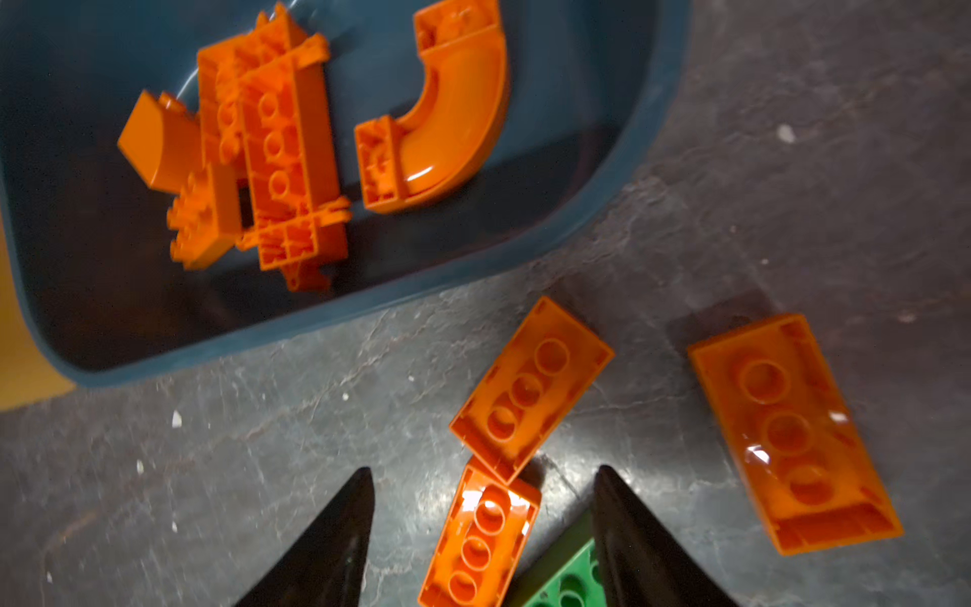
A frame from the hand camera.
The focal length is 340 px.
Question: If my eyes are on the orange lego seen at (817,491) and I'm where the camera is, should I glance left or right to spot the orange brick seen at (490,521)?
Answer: left

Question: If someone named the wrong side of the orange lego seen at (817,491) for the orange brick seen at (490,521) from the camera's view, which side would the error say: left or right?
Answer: right

